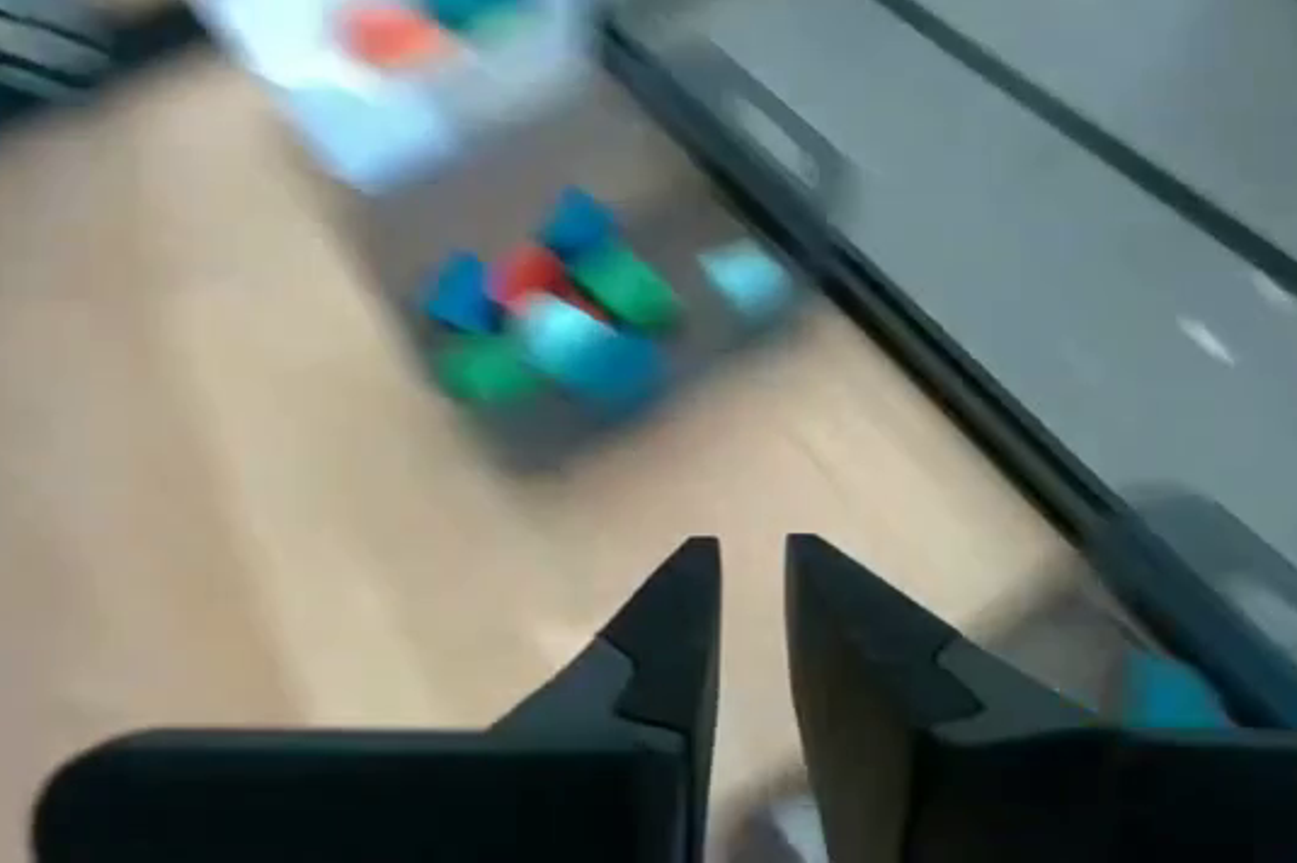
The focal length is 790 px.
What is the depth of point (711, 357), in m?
0.378
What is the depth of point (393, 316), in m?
0.411
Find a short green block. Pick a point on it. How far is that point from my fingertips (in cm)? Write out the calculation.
Where the fingertips would meet: at (750, 564), depth ~ 10.9 cm
Short green block: at (619, 279), depth ~ 37.3 cm
Ahead = object depth - fingertip depth = 37.3 - 10.9 = 26.4 cm
Right of the fingertips ~ -3.6 cm
Down from the fingertips ~ -9.0 cm
Distance = sqrt(ahead**2 + right**2 + down**2) = sqrt(26.4**2 + (-3.6)**2 + (-9.0)**2) = 28.1 cm
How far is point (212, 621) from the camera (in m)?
0.336
